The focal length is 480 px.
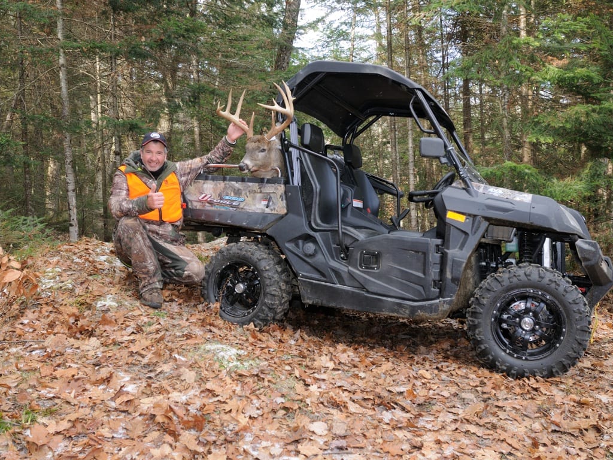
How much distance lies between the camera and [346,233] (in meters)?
4.95

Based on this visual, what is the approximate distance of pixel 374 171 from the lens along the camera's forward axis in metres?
20.4

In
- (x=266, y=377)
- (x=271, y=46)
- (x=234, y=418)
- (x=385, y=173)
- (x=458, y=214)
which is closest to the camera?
(x=234, y=418)

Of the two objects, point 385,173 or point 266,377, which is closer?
point 266,377

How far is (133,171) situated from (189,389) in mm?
2893

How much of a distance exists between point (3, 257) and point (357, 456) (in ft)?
12.2

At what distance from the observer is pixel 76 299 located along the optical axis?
4908mm

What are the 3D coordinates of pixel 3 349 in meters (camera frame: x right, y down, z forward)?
(-2.46, 0.97, 3.85)

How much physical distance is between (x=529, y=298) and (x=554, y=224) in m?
0.67

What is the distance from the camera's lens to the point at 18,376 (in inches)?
128

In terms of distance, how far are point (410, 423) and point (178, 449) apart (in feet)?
5.06

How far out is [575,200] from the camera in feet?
28.0

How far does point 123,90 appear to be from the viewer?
10757 mm

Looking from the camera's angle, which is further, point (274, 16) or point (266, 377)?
point (274, 16)

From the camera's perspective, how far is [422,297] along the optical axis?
446cm

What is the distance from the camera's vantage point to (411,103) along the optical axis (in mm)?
4793

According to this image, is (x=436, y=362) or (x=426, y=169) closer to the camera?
(x=436, y=362)

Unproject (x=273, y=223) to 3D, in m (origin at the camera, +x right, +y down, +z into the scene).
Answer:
(-0.35, -0.07, 5.10)

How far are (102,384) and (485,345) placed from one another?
311 cm

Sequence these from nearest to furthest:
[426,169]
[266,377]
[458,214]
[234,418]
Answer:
[234,418]
[266,377]
[458,214]
[426,169]

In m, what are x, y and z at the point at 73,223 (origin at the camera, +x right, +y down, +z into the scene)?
(-4.91, -0.15, 10.06)

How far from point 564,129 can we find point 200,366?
765cm

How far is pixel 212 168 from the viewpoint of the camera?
20.6 ft
